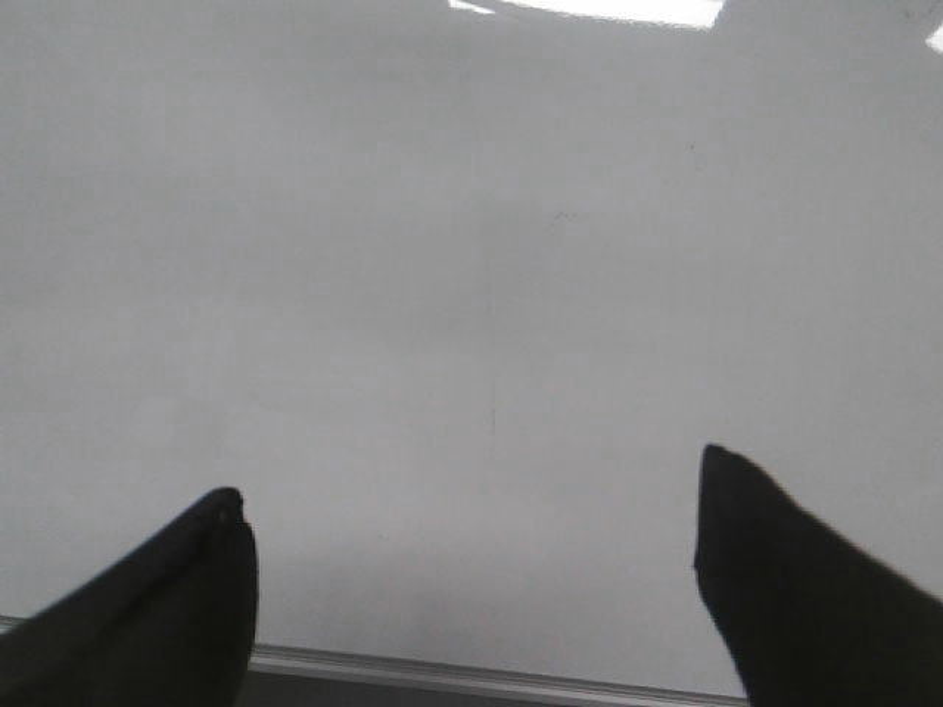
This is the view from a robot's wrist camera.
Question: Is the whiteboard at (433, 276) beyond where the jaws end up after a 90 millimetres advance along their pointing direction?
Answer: yes

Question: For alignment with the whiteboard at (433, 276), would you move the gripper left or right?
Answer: The whiteboard at (433, 276)? left.

